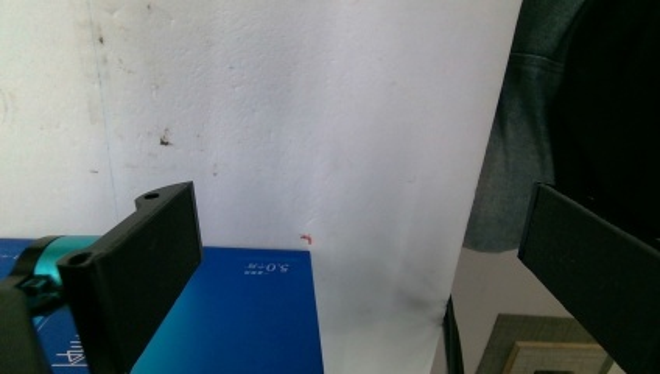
- I'd like to know which is nearer the camera: point [540, 125] or point [273, 321].
1: point [540, 125] 2: point [273, 321]
- 2
- I'd like to know which is nearer the camera: point [307, 98] or point [536, 167].
1: point [536, 167] 2: point [307, 98]
- 2
- I'd like to know which is nearer the camera: point [148, 91] or point [450, 256].
1: point [148, 91] 2: point [450, 256]
- 1
- Find the depth of point [49, 92].
1: 0.119 m 2: 0.833 m 3: 0.228 m 4: 0.436 m
- 3
